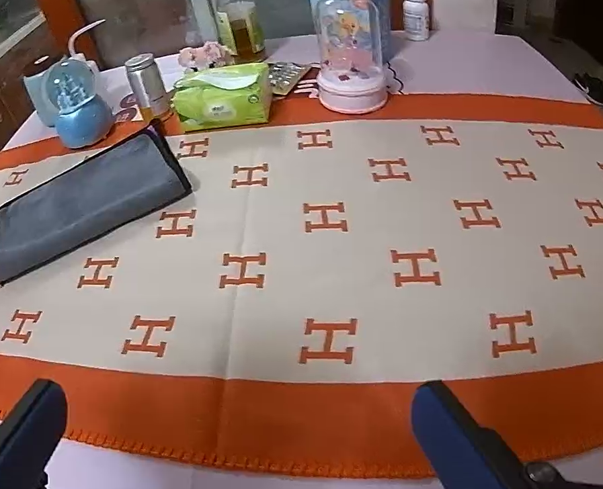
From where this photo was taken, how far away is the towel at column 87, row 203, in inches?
19.7 inches
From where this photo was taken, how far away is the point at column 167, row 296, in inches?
16.0 inches
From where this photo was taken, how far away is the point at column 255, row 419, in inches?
12.4 inches
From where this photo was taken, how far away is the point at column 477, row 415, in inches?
11.8 inches
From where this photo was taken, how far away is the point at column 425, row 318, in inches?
14.4 inches
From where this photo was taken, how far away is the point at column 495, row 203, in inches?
17.7 inches
